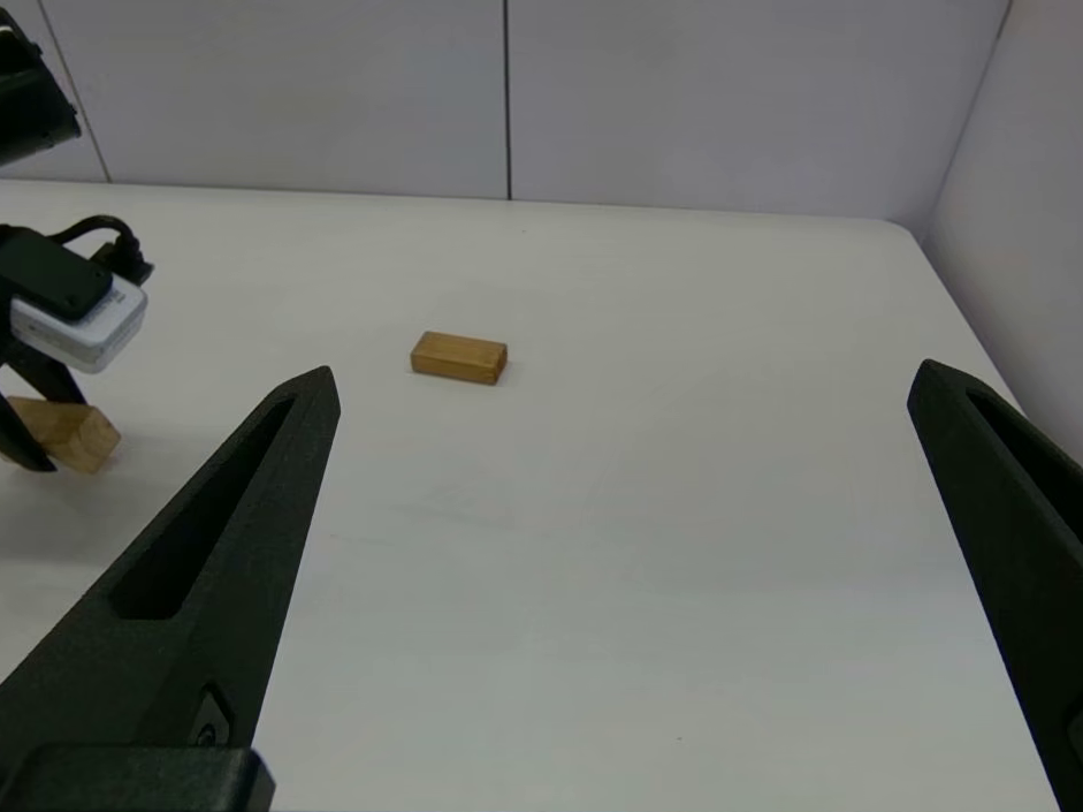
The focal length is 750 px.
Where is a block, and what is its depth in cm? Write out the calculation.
Pixel: (462, 358)
Endpoints: (414, 350), (505, 365)
Size in the image = √((505 - 414)² + (365 - 350)²) = 92 px
Real size ≈ 6.2 cm
Depth = focal length · real size / size in the image = 750 · 6.2 / 92 = 50.5 cm
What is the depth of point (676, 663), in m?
0.332
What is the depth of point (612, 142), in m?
0.639
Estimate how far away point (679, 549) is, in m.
0.382
